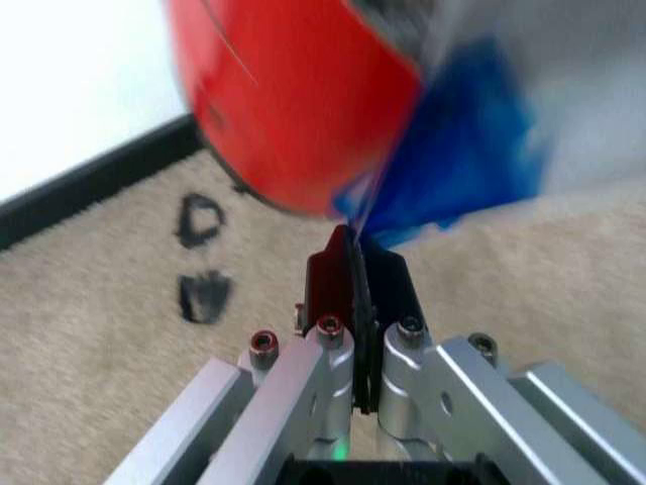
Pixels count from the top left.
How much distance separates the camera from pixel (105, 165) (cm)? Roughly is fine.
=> 42 centimeters
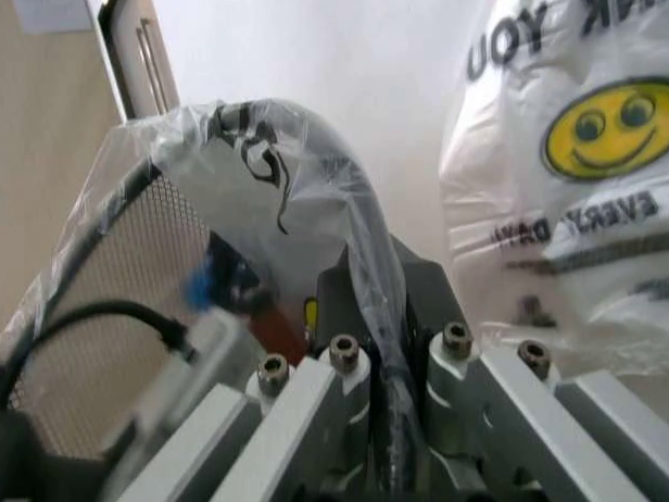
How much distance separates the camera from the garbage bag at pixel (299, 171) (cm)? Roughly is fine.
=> 13 centimeters
